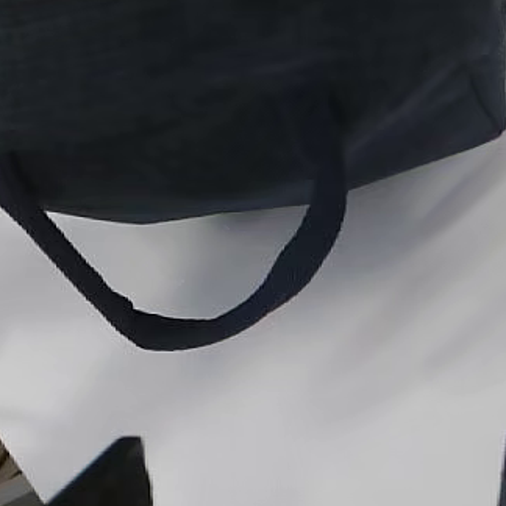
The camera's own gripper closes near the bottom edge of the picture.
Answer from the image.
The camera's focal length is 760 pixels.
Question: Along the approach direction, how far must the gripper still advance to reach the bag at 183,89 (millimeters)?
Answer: Around 170 mm forward.

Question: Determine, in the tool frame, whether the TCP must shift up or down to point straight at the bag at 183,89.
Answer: It's up in the gripper's frame.

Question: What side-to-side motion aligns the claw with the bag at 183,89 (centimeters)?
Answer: Probably 4.2 cm to the left.

